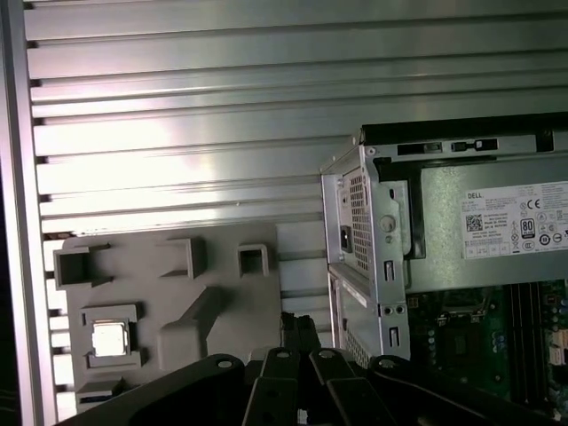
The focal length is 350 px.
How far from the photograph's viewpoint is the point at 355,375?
100mm

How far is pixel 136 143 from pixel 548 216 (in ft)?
1.177

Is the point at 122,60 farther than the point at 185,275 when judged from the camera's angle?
Yes

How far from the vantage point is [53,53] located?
0.361 m

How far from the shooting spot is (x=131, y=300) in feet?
1.177

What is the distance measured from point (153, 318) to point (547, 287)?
409mm

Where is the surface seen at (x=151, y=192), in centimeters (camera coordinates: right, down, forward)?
(-13.6, -2.9, 36.5)

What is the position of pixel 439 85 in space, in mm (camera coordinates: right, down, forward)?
(167, -142, 369)

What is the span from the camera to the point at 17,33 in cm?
36.0

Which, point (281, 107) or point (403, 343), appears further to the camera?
point (281, 107)

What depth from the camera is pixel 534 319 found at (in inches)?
14.09

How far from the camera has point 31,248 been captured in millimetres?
361

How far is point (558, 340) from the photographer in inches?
14.00

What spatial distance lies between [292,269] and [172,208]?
140mm

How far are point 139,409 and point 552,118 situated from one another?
9.92 inches

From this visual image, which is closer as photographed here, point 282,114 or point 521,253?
point 521,253

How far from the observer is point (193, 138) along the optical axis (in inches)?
14.37

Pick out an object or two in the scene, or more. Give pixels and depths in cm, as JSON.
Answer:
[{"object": "cpu", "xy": [109, 339], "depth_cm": 34.6}, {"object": "ribbed metal table", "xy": [178, 133], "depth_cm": 36.5}, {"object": "grey fixture tray", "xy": [146, 285], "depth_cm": 35.9}]
